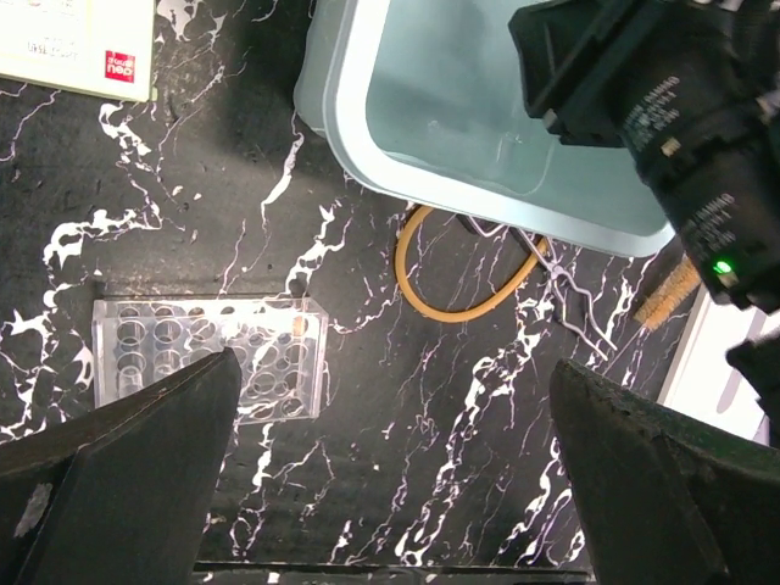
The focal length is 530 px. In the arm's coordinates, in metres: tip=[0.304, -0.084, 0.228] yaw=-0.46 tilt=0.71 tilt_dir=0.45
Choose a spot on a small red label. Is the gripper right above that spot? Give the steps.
Small red label: pixel (118, 61)
Spot straight below the gripper: (235, 225)
Gap right in the picture ≈ -0.052 m
Gap up in the picture ≈ 0.090 m
Picture right, in the arm's axes = (cos(yaw), sin(yaw)) = (cos(-0.46), sin(-0.46)) = (0.896, -0.444)
Picture up, in the arm's axes = (-sin(yaw), cos(yaw)) = (0.444, 0.896)
Move = gap right × picture right + gap up × picture up = -0.052 × (0.896, -0.444) + 0.090 × (0.444, 0.896) = (-0.007, 0.104) m
Target = tip + move = (0.304, -0.084) + (-0.007, 0.104) = (0.297, 0.020) m
Distance to move = √((-0.007)² + 0.104²) = 0.104 m
Lined up (within 0.02 m)? 0.104 ≥ 0.02, so no
